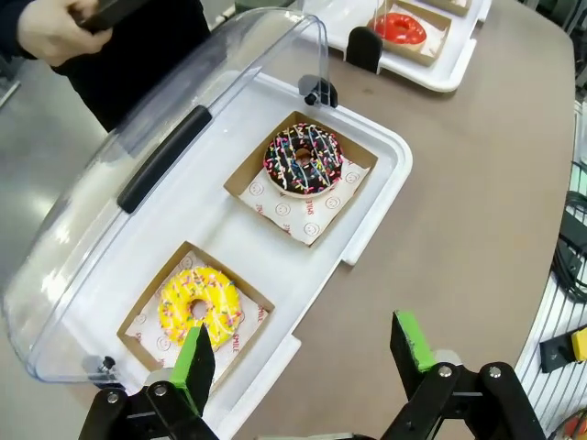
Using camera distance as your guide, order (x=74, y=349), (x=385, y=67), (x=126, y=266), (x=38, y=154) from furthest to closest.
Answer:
(x=38, y=154), (x=385, y=67), (x=126, y=266), (x=74, y=349)

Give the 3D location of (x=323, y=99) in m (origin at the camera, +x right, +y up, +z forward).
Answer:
(0.039, 0.161, 0.405)

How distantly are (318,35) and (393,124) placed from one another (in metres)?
0.19

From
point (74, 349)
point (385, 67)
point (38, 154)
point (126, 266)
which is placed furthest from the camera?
point (38, 154)

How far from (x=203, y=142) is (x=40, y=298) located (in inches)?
12.06

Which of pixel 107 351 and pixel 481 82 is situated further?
pixel 481 82

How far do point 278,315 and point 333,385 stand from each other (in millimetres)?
100

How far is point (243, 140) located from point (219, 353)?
275 millimetres

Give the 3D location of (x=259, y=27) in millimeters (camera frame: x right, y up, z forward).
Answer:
(-31, 183, 269)

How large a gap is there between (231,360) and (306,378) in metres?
0.09

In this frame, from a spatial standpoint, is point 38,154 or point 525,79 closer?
point 525,79

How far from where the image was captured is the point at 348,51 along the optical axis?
0.47 meters

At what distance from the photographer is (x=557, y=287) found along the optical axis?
48.0cm

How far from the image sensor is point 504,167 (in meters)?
0.41

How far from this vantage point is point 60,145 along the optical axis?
164.8 centimetres

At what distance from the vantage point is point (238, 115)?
0.46m

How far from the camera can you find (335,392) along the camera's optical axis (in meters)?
0.33

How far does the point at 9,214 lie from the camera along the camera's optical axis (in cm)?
151.3

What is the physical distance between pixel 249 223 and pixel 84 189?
20.6cm

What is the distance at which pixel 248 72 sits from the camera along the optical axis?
0.819 feet

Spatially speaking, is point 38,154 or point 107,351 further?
point 38,154

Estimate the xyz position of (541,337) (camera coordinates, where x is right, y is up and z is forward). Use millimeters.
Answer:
(450, -204, 454)

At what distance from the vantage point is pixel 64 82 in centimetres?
186.6
